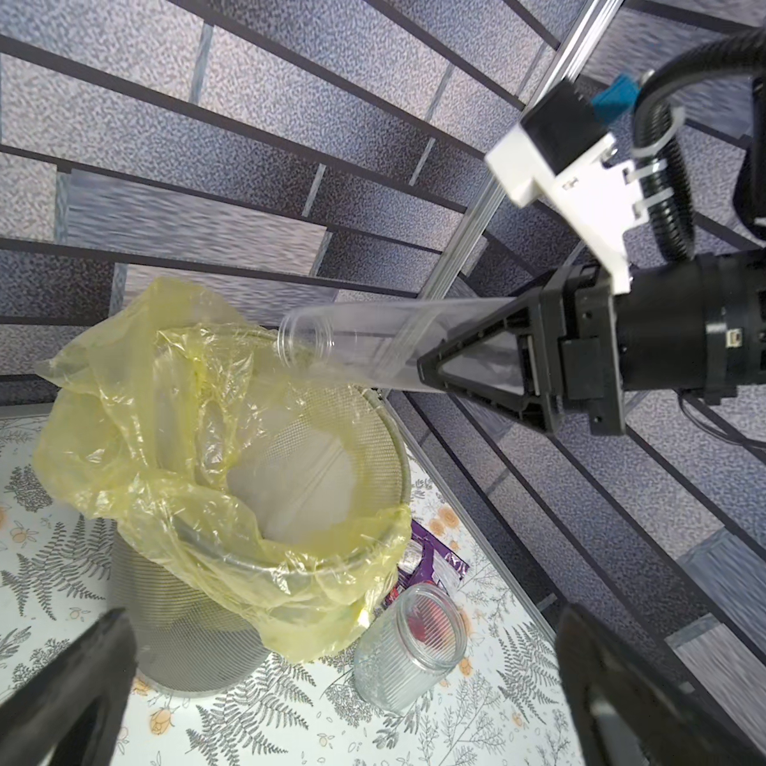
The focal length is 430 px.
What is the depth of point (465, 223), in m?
0.81
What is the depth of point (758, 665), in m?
0.53
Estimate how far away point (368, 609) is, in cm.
33.0
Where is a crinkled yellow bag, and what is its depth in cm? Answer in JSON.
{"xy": [174, 405], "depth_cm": 32.6}
